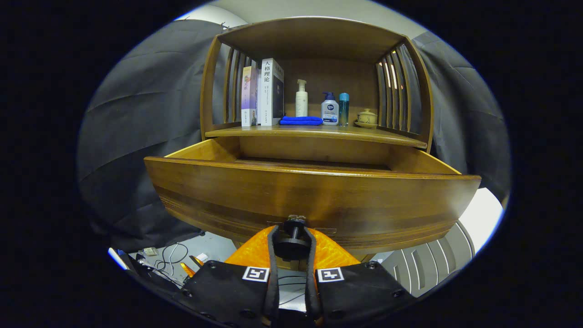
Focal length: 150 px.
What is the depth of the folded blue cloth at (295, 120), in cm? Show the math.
Physical size: about 13.3 cm
Opposite edges: (280, 120), (322, 121)
Apparent size = sqrt((322 - 280)^2 + (121 - 120)^2) = 42 px
Depth = focal length * physical size / apparent size = 150 * 13.3 / 42 = 47.5 cm
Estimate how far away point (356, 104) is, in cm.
53.2
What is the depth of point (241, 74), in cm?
39.3
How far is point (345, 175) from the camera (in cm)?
12.2
